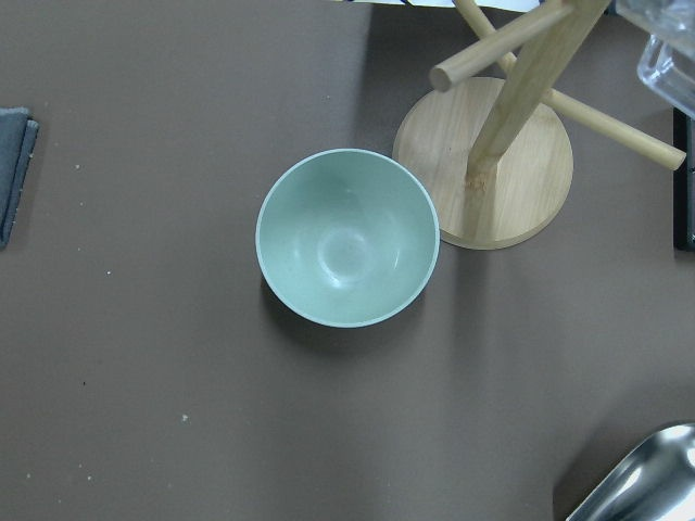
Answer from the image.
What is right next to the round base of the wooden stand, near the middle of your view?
A pale green bowl is next to the base of the wooden stand.

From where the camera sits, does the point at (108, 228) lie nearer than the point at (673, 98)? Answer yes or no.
no

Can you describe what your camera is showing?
I see a pale green bowl on a grey-brown surface beside a wooden stand with pegs, with clear glassware, a folded dark cloth and a shiny metal object near the edges.

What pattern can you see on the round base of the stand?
Light wood grain

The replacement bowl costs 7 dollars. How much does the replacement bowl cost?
The replacement bowl costs 7 dollars.

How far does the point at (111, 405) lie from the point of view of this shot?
about 408 millimeters

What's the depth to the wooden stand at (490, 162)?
about 392 millimeters

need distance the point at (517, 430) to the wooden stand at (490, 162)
about 210 millimeters

